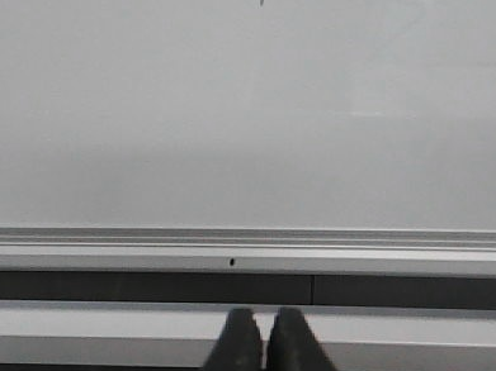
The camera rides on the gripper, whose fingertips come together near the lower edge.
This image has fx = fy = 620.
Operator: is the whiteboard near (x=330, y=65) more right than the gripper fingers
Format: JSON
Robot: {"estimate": true}
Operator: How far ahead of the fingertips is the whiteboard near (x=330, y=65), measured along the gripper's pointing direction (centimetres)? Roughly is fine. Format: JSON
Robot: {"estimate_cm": 9}
